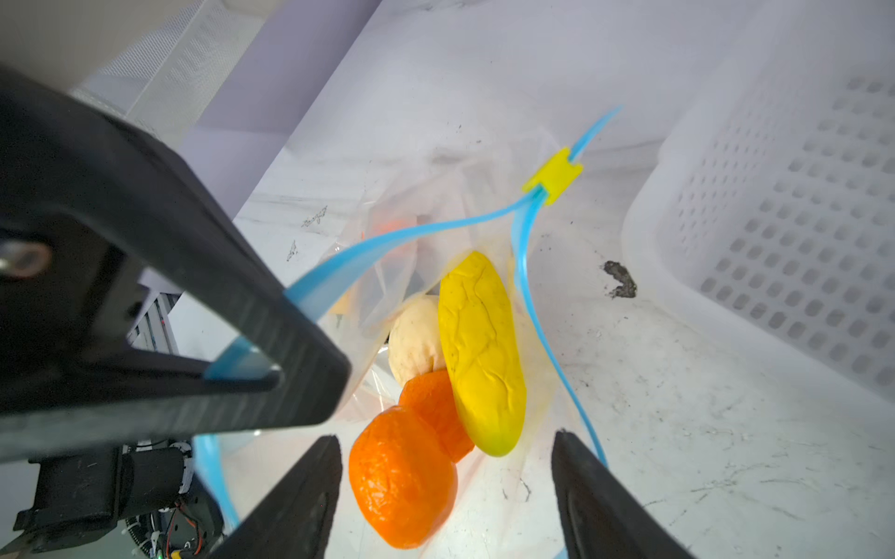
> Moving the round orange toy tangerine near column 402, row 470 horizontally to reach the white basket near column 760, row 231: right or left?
right
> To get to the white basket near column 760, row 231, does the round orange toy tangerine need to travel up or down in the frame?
up
